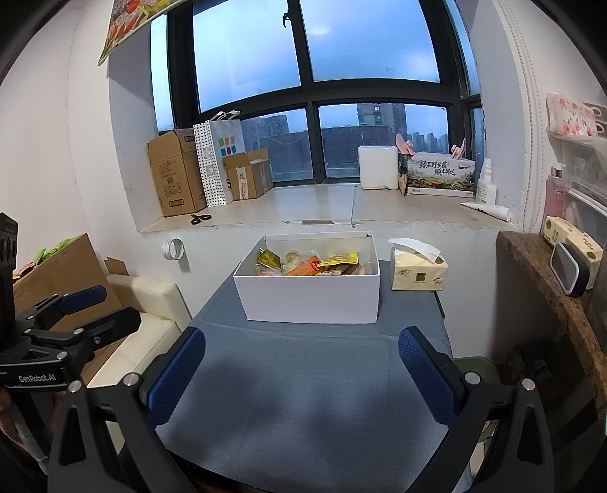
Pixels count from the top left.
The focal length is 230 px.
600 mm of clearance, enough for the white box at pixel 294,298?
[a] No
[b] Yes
b
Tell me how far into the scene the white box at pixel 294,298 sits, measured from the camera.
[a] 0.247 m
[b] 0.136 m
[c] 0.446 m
c
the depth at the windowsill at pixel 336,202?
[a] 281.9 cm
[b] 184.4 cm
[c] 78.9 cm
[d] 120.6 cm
c
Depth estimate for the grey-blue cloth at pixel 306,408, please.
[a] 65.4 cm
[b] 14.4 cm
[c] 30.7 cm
c
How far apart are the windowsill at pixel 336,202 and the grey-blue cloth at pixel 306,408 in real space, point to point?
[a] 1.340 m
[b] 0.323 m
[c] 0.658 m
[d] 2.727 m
c
